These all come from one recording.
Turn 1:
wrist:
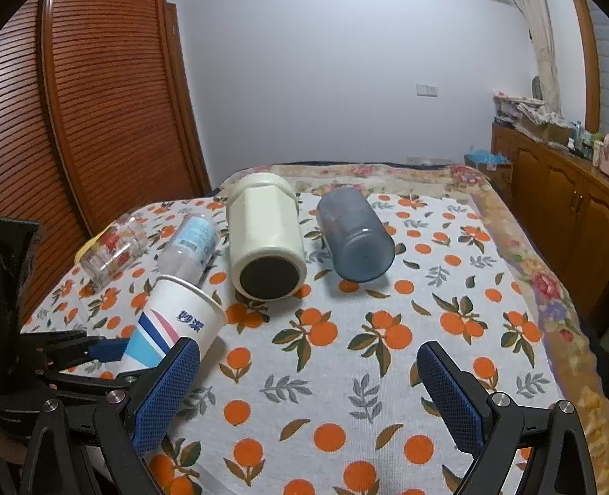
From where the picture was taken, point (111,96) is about 718 mm away.
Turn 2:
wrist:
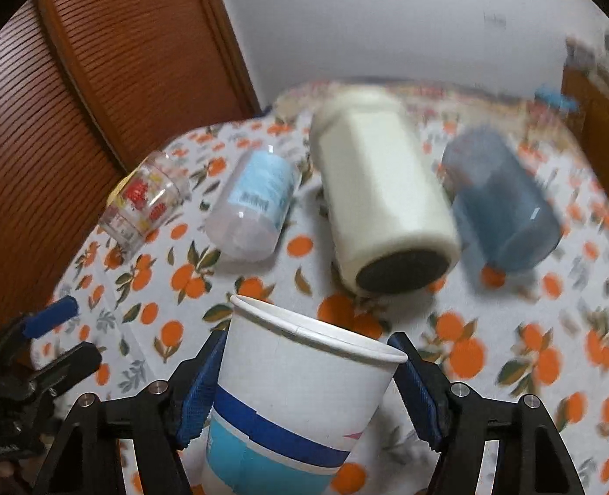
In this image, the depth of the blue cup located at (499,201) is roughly 131 mm.
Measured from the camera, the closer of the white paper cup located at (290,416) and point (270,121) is the white paper cup located at (290,416).
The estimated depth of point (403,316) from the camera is 155 mm.
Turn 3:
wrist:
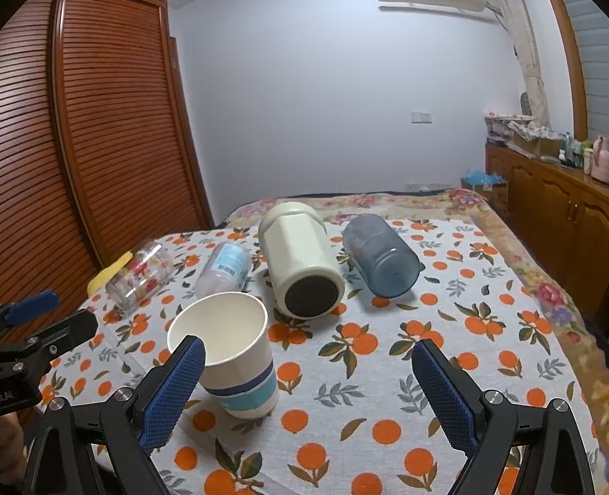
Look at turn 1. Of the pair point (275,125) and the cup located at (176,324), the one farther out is point (275,125).
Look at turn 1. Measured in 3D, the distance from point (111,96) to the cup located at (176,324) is 1076 mm.
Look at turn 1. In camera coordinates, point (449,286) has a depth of 245 mm.
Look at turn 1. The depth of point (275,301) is 258 mm.
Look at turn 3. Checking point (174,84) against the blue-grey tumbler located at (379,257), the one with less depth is the blue-grey tumbler located at (379,257).
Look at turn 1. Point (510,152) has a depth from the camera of 1413 mm.
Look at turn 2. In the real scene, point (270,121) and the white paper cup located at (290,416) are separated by 394 mm, point to point.
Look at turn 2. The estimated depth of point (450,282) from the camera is 161 mm.
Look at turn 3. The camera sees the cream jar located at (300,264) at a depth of 245 mm.
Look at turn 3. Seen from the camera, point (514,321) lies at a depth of 212 mm.
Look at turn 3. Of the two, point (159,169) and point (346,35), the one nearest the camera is point (159,169).
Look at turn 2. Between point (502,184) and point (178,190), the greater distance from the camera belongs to point (178,190).
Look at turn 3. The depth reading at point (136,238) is 925 mm.
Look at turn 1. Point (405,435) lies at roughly 136 mm from the camera.
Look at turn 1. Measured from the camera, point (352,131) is 1975 mm away.
